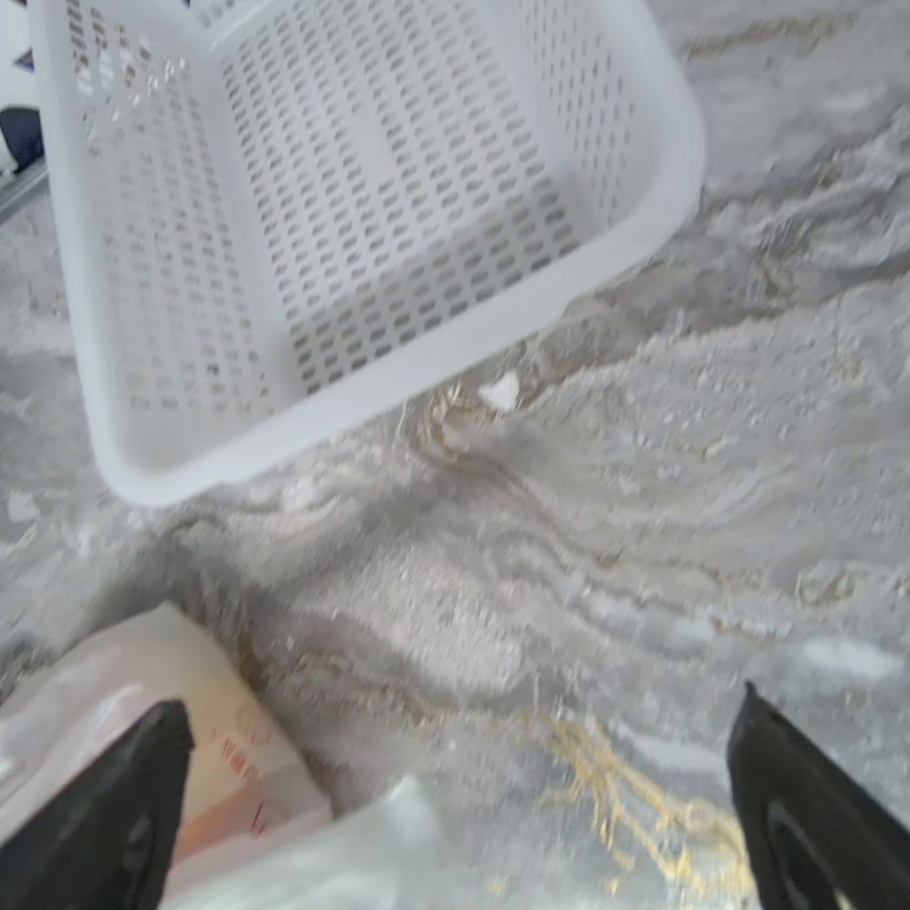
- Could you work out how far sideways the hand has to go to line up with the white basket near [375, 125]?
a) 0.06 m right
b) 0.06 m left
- b
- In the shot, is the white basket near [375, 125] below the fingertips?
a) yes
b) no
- b
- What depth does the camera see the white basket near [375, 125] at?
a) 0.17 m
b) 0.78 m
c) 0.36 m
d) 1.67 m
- c
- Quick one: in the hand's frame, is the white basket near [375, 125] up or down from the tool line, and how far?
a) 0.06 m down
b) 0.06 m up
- b
